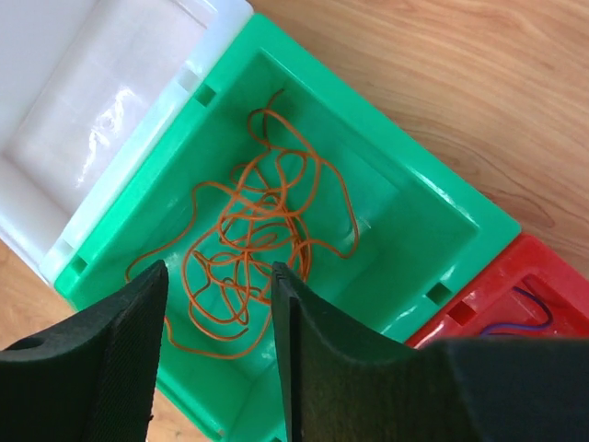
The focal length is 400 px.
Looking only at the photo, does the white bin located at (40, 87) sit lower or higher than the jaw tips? Higher
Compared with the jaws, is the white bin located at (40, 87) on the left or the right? Left
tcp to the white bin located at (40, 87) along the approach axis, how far 14.0 cm
